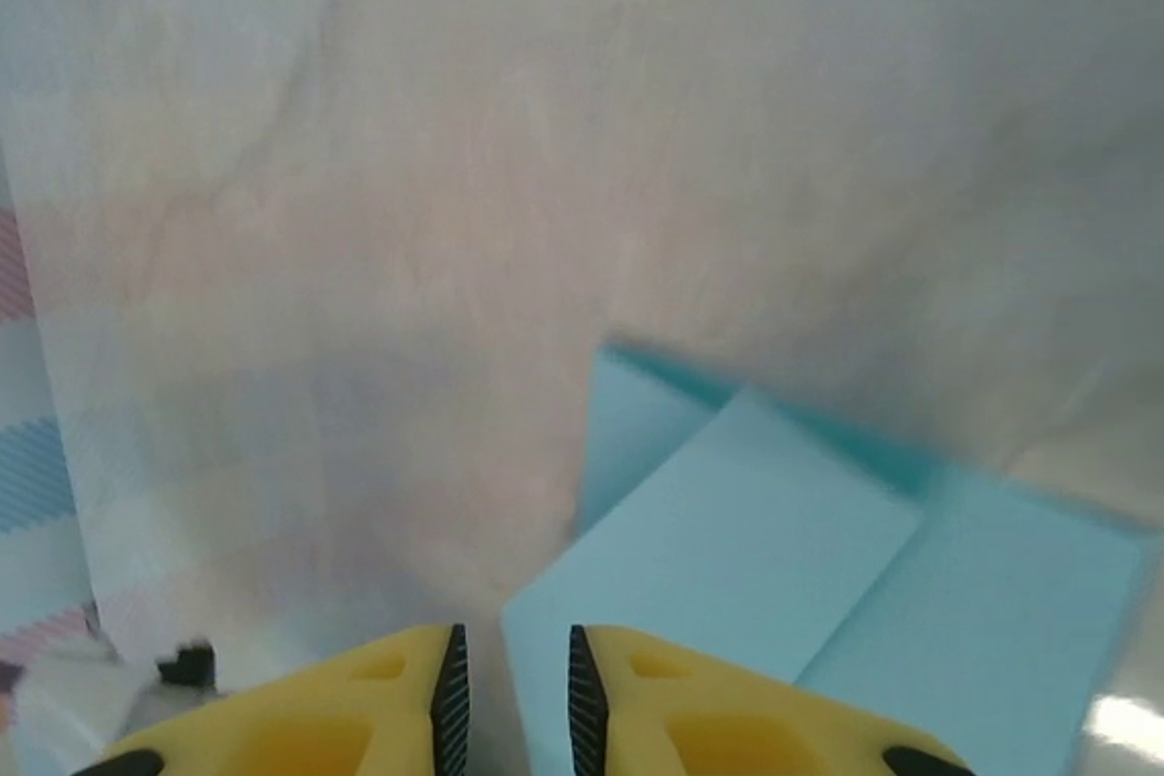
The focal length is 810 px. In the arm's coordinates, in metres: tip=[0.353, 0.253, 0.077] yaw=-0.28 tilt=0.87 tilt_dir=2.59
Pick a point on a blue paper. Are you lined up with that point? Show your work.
Blue paper: at (740, 554)
Where the gripper would land if lowered vertically: (806, 504)
Gap right in the image ≈ -0.012 m
Gap up in the image ≈ -0.013 m
Image right, in the arm's axes = (cos(yaw), sin(yaw)) = (cos(-0.28), sin(-0.28)) = (0.961, -0.276)
Image up, in the arm's axes = (-sin(yaw), cos(yaw)) = (0.276, 0.961)
Move = gap right × image right + gap up × image up = -0.012 × (0.961, -0.276) + (-0.013) × (0.276, 0.961) = (-0.015, -0.009) m
Goal = tip + move = (0.353, 0.253) + (-0.015, -0.009) = (0.338, 0.244) m
Distance to move = √((-0.015)² + (-0.009)²) = 0.017 m
Lined up (within 0.02 m)? 0.017 < 0.02, so yes
